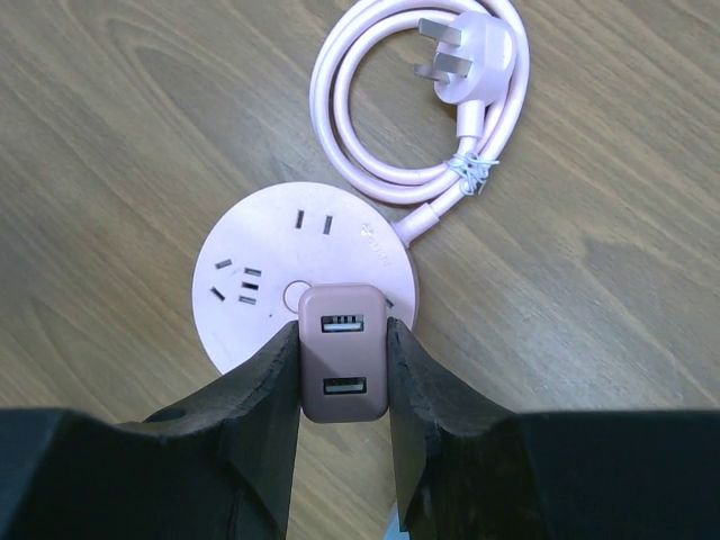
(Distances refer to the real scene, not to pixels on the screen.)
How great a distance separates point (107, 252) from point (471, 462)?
24.5cm

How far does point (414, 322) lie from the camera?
19.6cm

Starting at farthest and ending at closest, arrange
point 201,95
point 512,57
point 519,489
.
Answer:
1. point 201,95
2. point 512,57
3. point 519,489

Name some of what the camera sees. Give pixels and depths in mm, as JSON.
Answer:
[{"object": "pink USB charger plug", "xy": [344, 351], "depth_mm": 128}]

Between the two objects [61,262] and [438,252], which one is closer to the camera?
[438,252]

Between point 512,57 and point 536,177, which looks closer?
point 512,57

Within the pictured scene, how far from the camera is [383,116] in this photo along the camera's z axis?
0.214 m

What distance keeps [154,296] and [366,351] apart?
0.154 metres

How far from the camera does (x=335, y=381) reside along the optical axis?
129mm

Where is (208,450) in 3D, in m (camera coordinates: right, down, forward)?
(-0.021, 0.024, 0.061)

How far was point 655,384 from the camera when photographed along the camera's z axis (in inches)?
7.77

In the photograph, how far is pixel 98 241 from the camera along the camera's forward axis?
23.9 centimetres

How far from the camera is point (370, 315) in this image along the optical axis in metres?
0.128

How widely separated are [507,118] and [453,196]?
0.040m

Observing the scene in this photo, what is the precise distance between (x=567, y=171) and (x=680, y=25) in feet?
0.256

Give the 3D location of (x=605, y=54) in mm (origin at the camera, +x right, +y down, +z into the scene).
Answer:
(110, -99, 198)

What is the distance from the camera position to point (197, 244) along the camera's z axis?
0.231m

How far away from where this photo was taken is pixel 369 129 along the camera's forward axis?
21.5 centimetres
